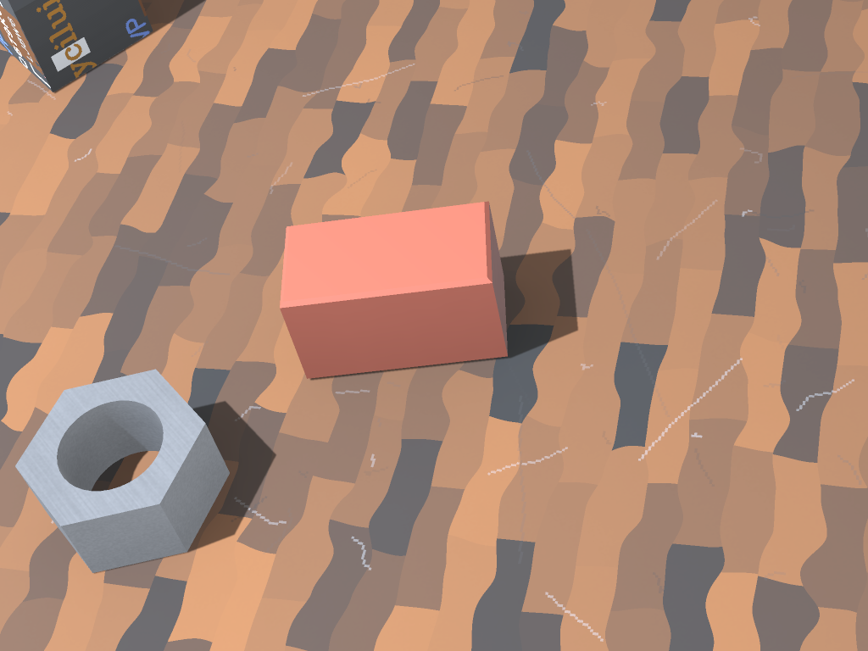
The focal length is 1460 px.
Width across the nut, please. No need to be exact. 4 centimeters
Guess how far the nut is from the lens. No need to be exact. 35 centimeters
